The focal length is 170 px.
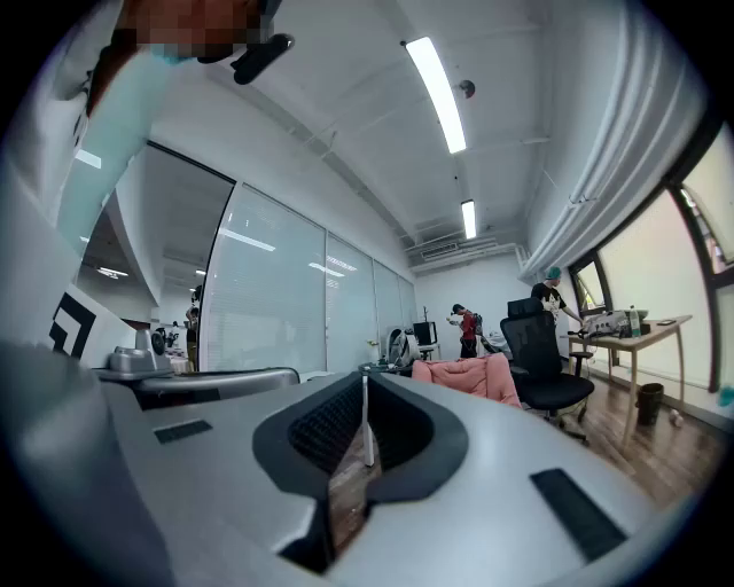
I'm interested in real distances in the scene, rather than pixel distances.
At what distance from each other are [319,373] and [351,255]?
1.607 metres

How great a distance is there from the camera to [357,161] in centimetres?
214.3

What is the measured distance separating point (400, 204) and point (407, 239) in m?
1.190

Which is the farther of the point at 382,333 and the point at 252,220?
the point at 382,333

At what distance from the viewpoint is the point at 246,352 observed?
1.050 m

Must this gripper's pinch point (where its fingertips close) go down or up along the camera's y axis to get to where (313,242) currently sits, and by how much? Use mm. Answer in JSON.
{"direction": "up", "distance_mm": 584}

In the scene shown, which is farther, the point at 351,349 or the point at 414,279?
the point at 414,279

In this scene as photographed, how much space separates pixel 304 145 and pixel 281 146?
300 millimetres

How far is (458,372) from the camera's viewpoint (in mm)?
981

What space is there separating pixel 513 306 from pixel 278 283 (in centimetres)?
210.2

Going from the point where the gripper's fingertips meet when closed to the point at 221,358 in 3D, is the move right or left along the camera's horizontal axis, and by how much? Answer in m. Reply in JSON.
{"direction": "left", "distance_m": 0.976}

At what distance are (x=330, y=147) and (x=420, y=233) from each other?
108.35 inches

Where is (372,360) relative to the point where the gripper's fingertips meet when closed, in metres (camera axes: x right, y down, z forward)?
(0.049, 0.853, 1.997)

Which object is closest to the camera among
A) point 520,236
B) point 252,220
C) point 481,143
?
point 252,220

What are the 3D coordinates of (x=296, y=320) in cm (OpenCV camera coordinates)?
(-65.3, 27.9, 147.7)

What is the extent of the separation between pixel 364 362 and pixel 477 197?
335.7cm

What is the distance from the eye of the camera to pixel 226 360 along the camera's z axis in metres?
0.924

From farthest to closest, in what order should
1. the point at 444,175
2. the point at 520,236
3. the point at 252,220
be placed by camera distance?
1. the point at 520,236
2. the point at 444,175
3. the point at 252,220

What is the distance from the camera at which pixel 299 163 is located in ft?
5.941

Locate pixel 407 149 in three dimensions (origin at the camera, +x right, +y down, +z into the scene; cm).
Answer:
(53.9, -194.5, 197.8)

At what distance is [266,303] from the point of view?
1.275 meters

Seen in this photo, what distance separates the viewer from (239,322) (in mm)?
1064

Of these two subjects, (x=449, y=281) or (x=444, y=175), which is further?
(x=449, y=281)

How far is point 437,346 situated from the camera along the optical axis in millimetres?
3296

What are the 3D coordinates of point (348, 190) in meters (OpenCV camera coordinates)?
(-0.346, -1.649, 2.640)

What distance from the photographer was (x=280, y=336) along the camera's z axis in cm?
130.8

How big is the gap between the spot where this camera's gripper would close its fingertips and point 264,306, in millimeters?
1417
